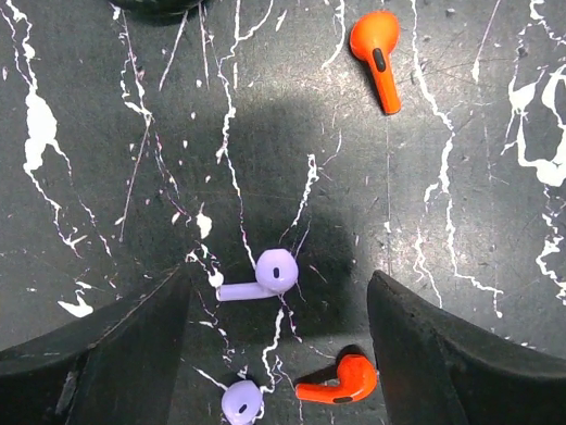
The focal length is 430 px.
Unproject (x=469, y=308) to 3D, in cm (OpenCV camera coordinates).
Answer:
(7.4, 3.8, 16.8)

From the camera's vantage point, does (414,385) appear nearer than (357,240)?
Yes

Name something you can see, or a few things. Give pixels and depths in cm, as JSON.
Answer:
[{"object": "marbled bench", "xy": [507, 233], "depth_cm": 16.2}]

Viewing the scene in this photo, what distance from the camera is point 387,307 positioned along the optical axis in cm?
11.9

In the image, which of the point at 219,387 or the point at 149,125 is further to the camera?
the point at 219,387

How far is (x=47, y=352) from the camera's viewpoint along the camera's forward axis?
7.4 cm

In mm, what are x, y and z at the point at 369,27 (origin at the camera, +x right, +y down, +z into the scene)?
(28, -59, 136)

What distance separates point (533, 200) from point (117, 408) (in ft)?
0.507

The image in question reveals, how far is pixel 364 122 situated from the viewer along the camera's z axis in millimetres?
154

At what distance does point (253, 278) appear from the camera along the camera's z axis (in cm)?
16.5

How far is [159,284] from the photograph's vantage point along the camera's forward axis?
0.120 metres

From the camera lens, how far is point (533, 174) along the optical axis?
0.516ft

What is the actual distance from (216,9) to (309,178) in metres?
0.066

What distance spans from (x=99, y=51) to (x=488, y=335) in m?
0.148

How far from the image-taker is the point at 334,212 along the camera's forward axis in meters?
0.160

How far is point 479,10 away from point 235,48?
0.279 ft

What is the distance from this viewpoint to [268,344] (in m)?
0.171
